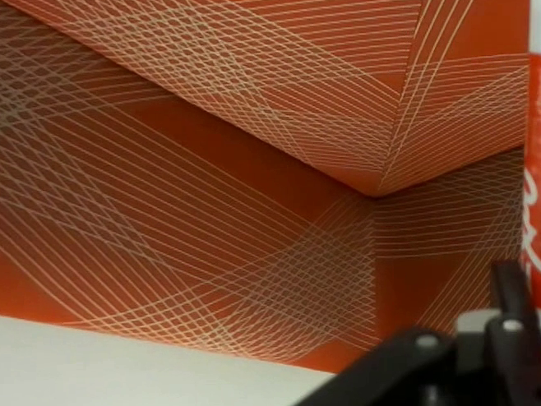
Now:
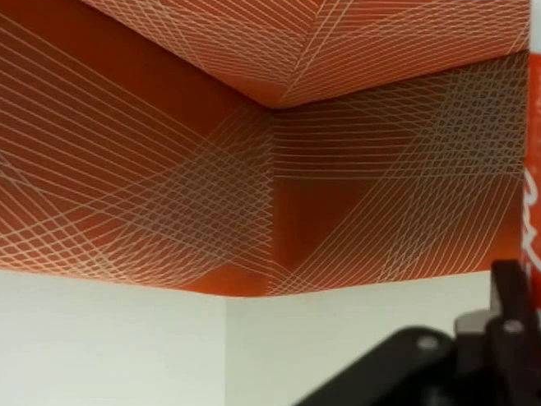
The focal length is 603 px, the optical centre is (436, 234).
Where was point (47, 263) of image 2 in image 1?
[177, 333]
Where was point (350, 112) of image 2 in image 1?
[441, 192]
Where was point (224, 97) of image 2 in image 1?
[328, 187]
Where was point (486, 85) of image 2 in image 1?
out of view
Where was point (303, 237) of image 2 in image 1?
[403, 312]
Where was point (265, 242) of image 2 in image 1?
[369, 319]
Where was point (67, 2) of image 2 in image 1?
[198, 114]
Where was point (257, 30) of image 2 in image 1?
[351, 123]
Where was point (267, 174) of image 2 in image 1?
[369, 256]
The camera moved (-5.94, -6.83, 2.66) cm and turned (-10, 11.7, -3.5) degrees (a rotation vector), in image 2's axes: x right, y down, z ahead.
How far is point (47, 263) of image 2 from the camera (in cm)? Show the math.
Same point in image 1: (177, 333)
Lens distortion: small
With the camera's turn undone = (177, 333) rotated by (10, -11.7, 3.5) degrees = (16, 210)
Shift in y = 210 − 263 = -53 px
Pixels from centre = 210 − 234 = -24 px
Depth = (focal length × move down − pixels from centre × move ahead) / shift = (603 × (-6.83) − (-24) × 2.66) / (-53) = (-4118.49 − (-63.84)) / (-53) = -4054.65 / (-53) = 76.5 cm
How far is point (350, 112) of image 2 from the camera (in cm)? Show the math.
Same point in image 1: (441, 192)
Lens distortion: small
With the camera's turn undone = (441, 192) rotated by (10, -11.7, 3.5) degrees = (320, 78)
Shift in y = 78 − 112 = -34 px
Pixels from centre = 78 − 234 = -156 px
Depth = (focal length × move down − pixels from centre × move ahead) / shift = (603 × (-6.83) − (-156) × 2.66) / (-34) = (-4118.49 − (-414.96)) / (-34) = -3703.53 / (-34) = 108.9 cm
